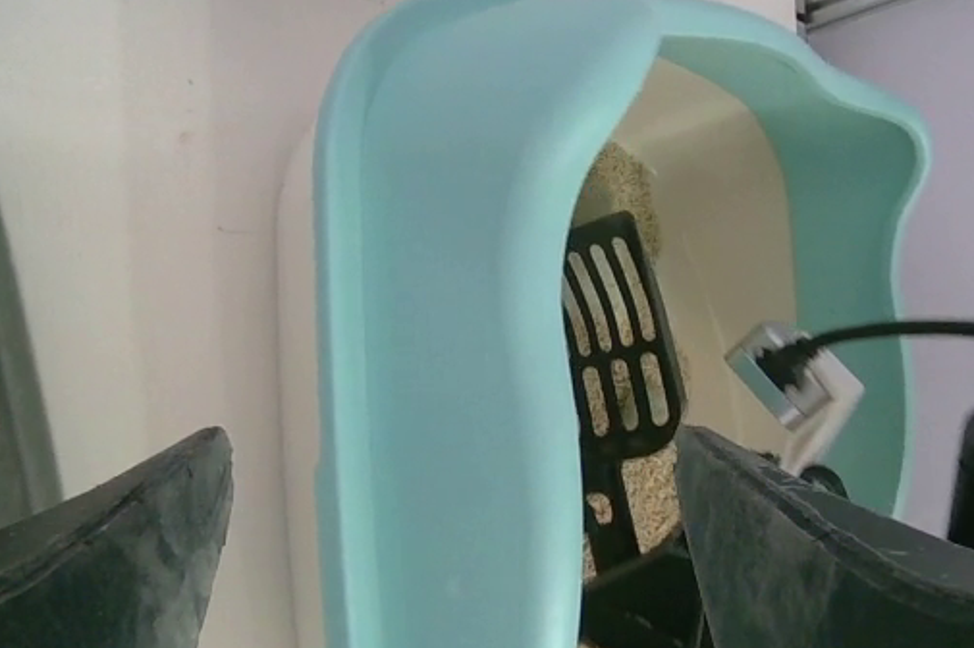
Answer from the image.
[INFO] the litter box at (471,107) forward separation from the jaw tips along the tool axis: 122 mm
